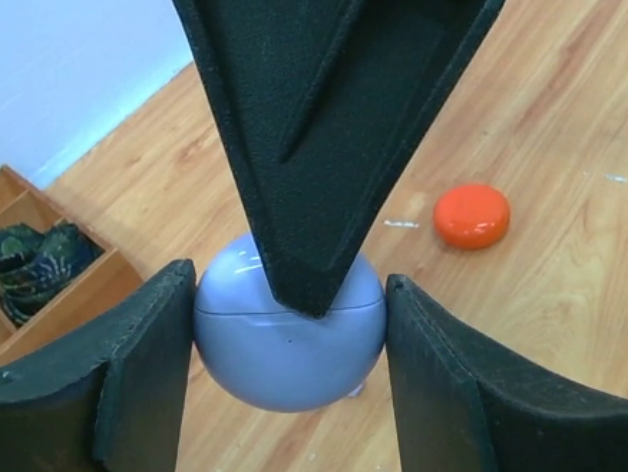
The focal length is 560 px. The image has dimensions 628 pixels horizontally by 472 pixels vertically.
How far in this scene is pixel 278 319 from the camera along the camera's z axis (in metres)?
0.13

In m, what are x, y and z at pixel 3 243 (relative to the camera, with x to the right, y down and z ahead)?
(-0.232, 0.005, 0.409)

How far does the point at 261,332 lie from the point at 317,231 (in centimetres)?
2.8

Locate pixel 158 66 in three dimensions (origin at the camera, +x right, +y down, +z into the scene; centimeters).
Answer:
(-20.4, -22.1, 71.6)

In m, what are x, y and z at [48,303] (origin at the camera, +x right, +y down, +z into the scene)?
(-0.190, 0.048, 0.394)

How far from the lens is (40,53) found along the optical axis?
1.967 ft

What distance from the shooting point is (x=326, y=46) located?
109mm

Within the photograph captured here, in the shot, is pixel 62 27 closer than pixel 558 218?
No

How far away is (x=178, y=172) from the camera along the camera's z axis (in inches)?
21.51

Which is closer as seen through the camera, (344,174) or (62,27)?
(344,174)

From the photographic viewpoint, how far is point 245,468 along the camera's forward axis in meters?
0.32

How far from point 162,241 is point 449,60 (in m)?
0.41

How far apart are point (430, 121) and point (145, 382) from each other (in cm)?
7.2

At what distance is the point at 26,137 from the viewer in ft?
2.02

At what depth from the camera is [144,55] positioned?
69.6 cm

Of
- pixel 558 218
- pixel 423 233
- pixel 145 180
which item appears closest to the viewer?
pixel 558 218

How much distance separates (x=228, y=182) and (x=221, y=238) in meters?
0.07

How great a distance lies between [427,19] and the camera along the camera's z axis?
0.361 feet

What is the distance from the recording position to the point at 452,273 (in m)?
0.36

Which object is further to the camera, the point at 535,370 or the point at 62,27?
the point at 62,27

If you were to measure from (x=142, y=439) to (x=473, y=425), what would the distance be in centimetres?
5.2

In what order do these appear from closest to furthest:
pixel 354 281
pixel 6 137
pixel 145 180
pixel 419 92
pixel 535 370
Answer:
pixel 535 370 → pixel 419 92 → pixel 354 281 → pixel 145 180 → pixel 6 137

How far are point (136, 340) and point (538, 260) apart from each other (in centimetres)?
30.7
